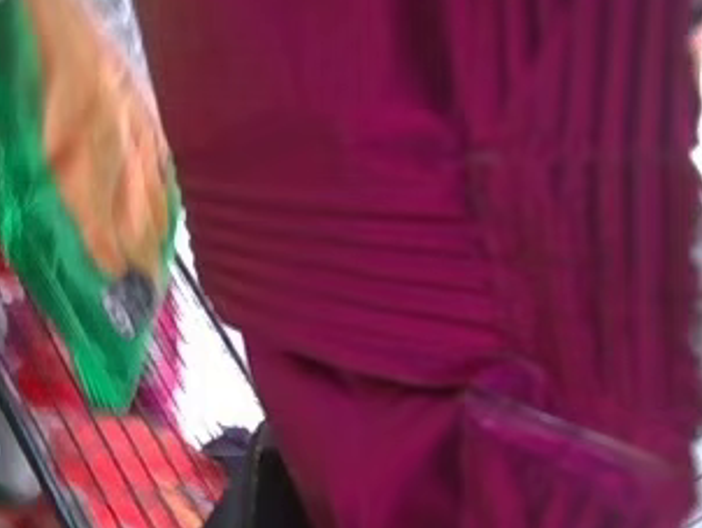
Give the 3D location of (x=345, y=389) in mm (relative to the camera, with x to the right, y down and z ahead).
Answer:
(0, 9, 63)

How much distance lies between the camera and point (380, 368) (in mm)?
61

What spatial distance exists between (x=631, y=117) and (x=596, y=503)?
0.023 metres

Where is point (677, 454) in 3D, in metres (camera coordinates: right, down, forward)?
(0.020, 0.011, 0.055)

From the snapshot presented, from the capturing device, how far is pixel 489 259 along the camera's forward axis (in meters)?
0.059

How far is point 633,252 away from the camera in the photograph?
5.6cm

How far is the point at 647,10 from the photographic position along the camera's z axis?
0.056 m

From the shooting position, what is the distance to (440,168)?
0.060 m

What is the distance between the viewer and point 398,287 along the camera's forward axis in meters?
0.061

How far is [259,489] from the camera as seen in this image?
69 millimetres

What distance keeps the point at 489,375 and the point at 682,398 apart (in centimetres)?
1.2

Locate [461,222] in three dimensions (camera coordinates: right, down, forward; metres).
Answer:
(0.007, -0.003, 0.060)

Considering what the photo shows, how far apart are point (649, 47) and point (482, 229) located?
0.047ft

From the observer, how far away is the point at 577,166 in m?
0.057

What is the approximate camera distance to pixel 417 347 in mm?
60
